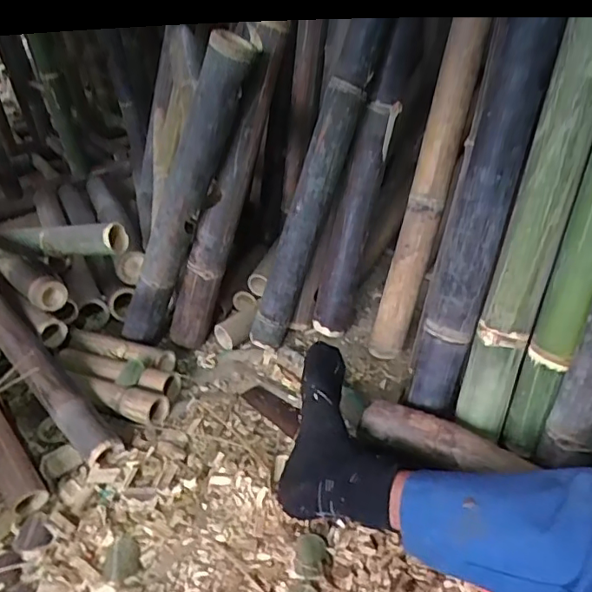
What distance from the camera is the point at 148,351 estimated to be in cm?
101.7

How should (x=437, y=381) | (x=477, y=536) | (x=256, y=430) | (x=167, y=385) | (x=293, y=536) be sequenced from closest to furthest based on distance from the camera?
(x=477, y=536) < (x=293, y=536) < (x=437, y=381) < (x=256, y=430) < (x=167, y=385)

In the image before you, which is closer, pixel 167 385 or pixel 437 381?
pixel 437 381

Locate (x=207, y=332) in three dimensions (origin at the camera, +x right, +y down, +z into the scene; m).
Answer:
(-0.172, 0.070, 1.070)

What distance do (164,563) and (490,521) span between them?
402 mm

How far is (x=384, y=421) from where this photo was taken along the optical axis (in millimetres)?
776

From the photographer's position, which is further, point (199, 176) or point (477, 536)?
point (199, 176)

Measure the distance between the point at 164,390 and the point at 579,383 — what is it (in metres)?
0.64

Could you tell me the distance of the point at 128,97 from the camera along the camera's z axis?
79.05 inches

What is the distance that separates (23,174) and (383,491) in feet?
7.24

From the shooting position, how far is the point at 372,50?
2.734ft

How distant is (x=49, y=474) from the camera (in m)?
0.83

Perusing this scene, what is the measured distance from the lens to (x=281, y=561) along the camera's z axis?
0.68 meters

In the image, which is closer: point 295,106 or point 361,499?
point 361,499

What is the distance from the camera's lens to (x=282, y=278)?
0.99 m

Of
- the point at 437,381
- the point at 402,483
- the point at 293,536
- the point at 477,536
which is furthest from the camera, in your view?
the point at 437,381

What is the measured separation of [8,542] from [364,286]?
0.80 meters

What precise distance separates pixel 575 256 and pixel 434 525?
1.205 feet

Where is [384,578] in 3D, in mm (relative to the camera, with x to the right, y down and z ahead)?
(103, 328, 643)

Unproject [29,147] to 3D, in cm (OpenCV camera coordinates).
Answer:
(-121.2, -67.6, 251.3)

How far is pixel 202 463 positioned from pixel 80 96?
2325 mm

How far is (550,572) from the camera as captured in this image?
501 millimetres

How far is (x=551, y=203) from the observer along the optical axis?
2.232 ft
